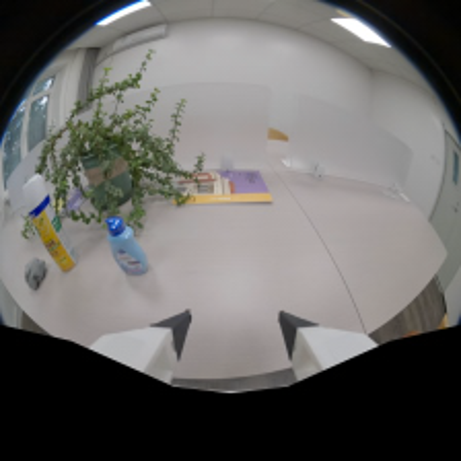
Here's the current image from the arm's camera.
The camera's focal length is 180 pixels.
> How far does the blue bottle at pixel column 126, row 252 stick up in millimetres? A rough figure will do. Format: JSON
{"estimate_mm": 108}
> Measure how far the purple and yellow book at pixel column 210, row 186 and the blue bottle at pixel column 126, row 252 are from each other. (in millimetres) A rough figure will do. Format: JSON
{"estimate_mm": 326}
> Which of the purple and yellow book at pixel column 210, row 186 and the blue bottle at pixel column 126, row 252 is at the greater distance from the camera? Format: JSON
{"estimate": "purple and yellow book"}
